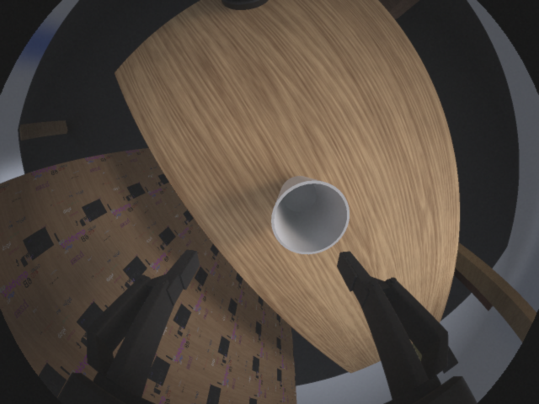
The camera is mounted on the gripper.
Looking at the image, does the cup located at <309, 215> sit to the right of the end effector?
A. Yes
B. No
A.
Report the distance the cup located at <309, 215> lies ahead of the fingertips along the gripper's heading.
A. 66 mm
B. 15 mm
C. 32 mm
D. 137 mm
D.
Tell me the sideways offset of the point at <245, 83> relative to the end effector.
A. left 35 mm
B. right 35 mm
A.
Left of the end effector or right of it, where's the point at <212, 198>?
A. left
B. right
A.
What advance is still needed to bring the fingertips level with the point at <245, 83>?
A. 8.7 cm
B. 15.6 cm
B.
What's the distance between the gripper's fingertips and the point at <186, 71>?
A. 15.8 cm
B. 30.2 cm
B.
